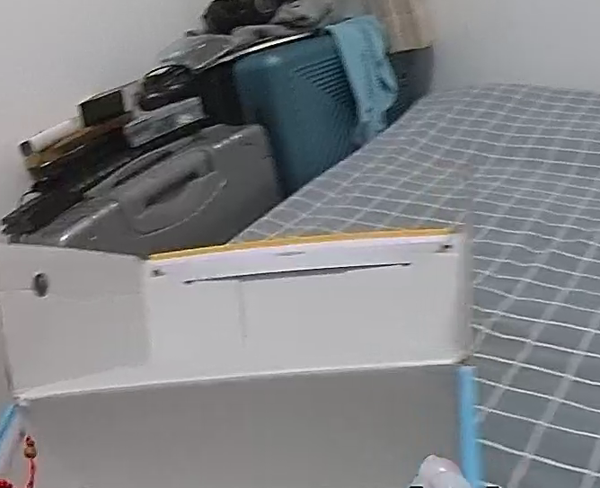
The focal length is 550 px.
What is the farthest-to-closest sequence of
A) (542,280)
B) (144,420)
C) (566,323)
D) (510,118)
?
(510,118) > (542,280) > (566,323) > (144,420)

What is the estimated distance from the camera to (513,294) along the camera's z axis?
0.562 meters

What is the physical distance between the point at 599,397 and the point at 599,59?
89.2 centimetres

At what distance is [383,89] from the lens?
1.138m

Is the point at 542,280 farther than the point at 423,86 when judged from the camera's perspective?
No

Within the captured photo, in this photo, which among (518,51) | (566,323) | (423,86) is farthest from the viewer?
(423,86)

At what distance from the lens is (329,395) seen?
0.318 meters

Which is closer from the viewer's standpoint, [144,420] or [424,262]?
[144,420]

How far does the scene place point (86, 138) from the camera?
0.891 m

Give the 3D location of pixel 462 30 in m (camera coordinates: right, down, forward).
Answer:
(0.338, -0.510, 1.186)

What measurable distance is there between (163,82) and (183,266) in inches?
21.14

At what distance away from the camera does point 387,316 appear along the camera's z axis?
0.527 meters

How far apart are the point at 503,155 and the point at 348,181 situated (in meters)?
0.274

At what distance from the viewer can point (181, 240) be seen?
86.8 cm

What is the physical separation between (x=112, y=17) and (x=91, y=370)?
0.774m

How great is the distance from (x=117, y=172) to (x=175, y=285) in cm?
37.0

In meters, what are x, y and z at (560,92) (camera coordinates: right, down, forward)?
(0.521, -0.344, 1.052)

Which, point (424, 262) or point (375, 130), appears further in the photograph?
point (375, 130)

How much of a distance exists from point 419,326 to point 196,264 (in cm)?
24.5

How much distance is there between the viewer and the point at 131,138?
36.25 inches

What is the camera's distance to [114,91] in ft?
2.946

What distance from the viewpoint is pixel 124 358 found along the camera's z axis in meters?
0.542

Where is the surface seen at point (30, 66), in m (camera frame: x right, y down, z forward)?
(-0.500, -0.337, 0.884)
